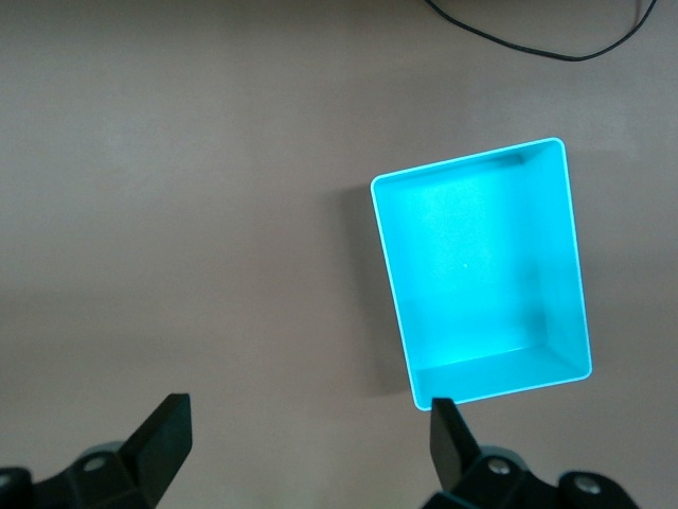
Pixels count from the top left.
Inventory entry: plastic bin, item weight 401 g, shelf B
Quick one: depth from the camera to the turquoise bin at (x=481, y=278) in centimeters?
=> 62.0
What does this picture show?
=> It shows an empty bright blue bin on a plain gray surface, with my black gripper fingers at the bottom and a black cable at the top right.
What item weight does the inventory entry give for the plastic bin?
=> The entry gives an item weight of 401 g.
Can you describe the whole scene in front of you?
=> An open, empty bright blue bin sits on a plain grayish surface, casting a shadow to its left. Two black gripper fingers reach in from the bottom edge, and the right one overlaps the bin's near rim in the view. A thin black cable curves across the top right.
